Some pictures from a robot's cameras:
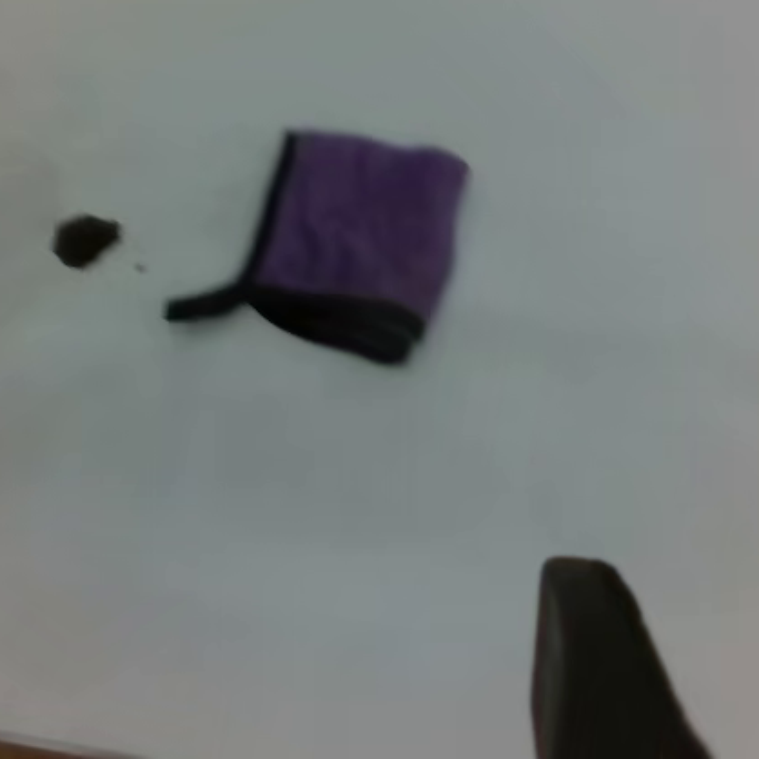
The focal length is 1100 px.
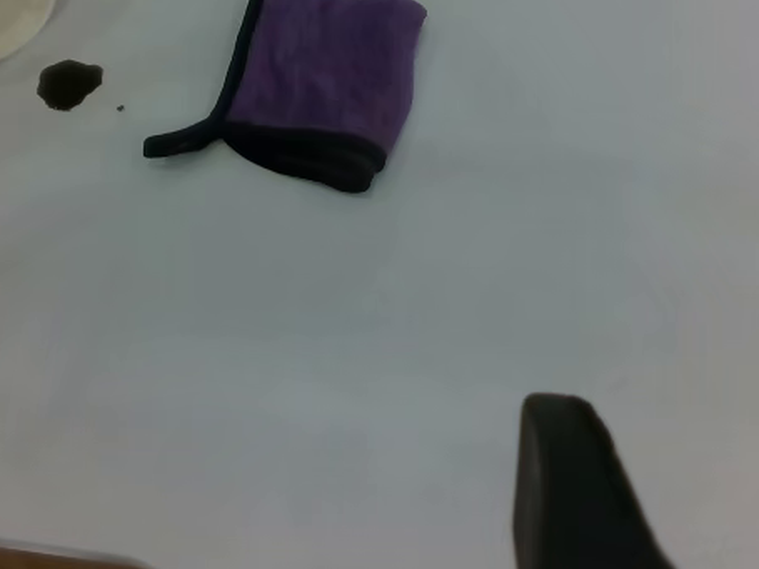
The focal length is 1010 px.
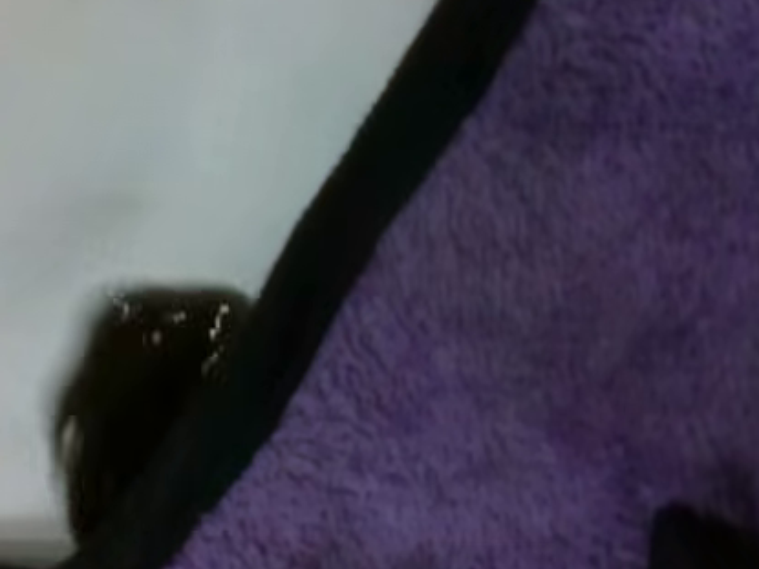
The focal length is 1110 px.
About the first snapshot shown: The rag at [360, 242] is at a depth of 58.6 centimetres.
